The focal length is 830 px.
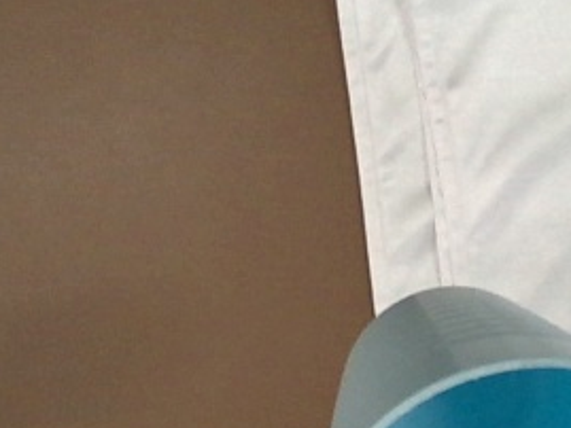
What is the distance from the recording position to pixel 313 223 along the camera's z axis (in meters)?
0.50

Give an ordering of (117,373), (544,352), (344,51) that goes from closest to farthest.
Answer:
(544,352), (344,51), (117,373)

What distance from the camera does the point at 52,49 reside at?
19.82 inches

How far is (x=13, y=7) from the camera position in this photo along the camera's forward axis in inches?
19.83

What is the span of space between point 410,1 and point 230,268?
191 millimetres

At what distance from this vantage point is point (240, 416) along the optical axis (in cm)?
51.3

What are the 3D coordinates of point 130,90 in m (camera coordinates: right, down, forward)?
(-0.090, -0.073, 0.501)

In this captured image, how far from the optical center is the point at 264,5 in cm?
48.7

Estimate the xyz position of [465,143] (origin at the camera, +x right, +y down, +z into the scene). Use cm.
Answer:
(10.7, -4.2, 47.8)

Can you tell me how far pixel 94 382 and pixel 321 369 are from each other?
141 millimetres

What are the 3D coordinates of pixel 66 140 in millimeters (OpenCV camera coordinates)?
(-129, -44, 508)

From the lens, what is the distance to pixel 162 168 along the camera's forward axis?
0.50 m

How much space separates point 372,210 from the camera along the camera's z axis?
0.49 m

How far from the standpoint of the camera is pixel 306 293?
50.1 cm

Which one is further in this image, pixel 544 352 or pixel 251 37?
pixel 251 37

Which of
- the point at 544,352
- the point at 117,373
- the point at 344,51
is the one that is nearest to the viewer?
the point at 544,352

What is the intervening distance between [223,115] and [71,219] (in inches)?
4.43

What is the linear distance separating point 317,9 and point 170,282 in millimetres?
186

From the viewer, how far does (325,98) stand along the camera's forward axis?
48.8cm

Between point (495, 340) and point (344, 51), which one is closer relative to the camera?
point (495, 340)

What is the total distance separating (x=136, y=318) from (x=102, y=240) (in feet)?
0.17

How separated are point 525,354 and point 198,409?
1.275 ft
